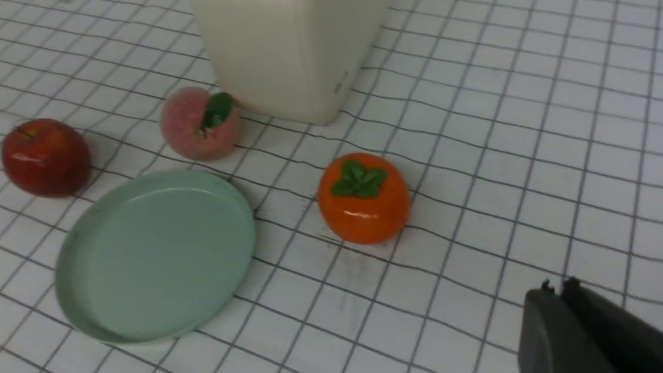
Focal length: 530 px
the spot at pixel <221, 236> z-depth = 52cm
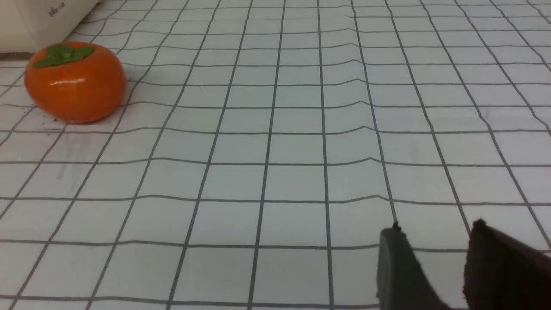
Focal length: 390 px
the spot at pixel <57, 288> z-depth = 25cm
